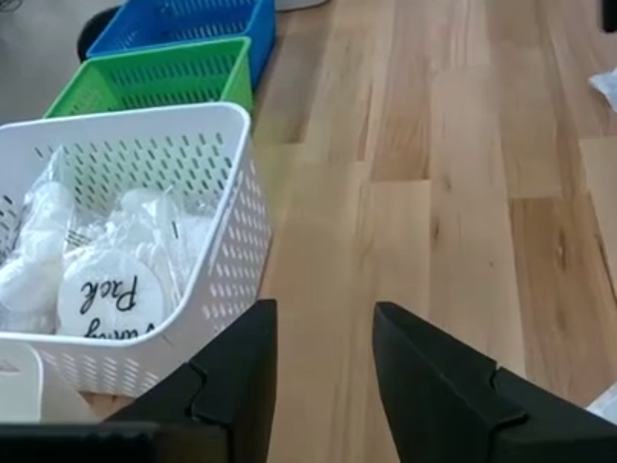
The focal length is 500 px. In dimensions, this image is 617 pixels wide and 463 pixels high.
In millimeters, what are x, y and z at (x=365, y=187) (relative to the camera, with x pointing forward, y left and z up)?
(327, -37, 29)

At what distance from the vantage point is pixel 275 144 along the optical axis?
1.235ft

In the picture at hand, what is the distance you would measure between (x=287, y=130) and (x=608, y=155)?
0.213m

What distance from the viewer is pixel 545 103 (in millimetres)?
342

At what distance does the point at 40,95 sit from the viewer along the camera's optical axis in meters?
2.437

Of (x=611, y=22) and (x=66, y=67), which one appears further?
(x=66, y=67)

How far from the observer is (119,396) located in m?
0.261

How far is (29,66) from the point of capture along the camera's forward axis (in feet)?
8.849

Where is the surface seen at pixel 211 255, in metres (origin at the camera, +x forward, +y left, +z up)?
(0.210, 0.042, -0.011)

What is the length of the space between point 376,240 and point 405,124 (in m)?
0.107

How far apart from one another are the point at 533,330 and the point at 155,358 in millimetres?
176

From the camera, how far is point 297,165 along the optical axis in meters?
0.355

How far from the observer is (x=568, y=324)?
239 mm

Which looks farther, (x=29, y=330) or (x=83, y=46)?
(x=83, y=46)

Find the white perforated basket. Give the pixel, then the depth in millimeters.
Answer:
[100, 226], 266 millimeters

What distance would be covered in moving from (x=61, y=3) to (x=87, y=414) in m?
3.772

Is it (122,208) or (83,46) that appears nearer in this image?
(122,208)

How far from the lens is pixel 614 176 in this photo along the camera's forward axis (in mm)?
291
